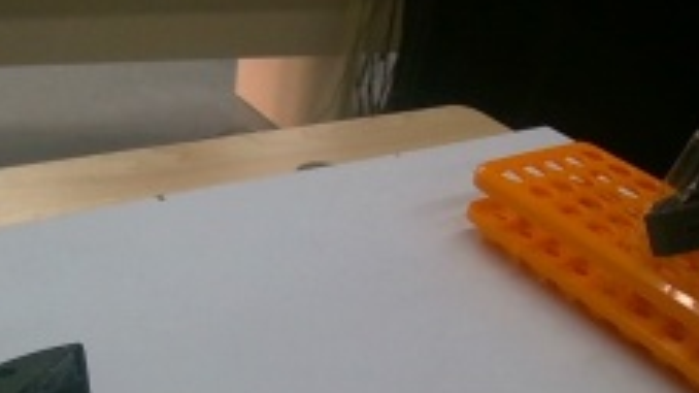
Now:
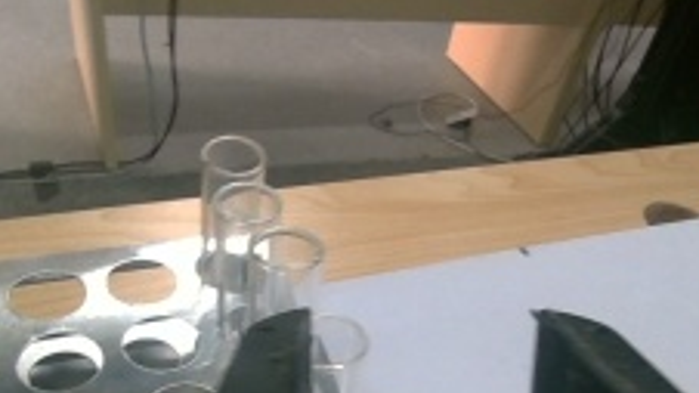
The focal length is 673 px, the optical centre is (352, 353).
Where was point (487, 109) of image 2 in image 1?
hidden
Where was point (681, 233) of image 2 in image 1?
[308, 177]
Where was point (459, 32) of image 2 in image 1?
[243, 69]
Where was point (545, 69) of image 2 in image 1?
[321, 96]
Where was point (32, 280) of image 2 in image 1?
out of view
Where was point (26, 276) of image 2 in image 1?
out of view
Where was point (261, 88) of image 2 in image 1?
[48, 137]
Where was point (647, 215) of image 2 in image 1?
[298, 172]
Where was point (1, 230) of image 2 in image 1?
out of view
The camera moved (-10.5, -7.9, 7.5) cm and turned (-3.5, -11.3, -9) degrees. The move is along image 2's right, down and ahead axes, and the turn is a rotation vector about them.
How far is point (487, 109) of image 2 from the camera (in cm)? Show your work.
In image 1: hidden, so can't triangulate
Depth ≈ 199.2 cm
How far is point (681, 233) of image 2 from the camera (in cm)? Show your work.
In image 1: (308, 177)
Lens distortion: small
Corrected for the turn = (308, 177) rotated by (3.5, 11.3, 9) degrees = (474, 136)
Parallax in x = 474 - 681 = -207 px
Pixels from centre = 474 - 352 = 122 px
Depth = (focal length · move right - pixels from centre · move ahead) / parallax = (673 · (-10.5) - 122 · 7.5) / (-207) = (-7066.5 - 915) / (-207) = -7981.5 / (-207) = 38.6 cm
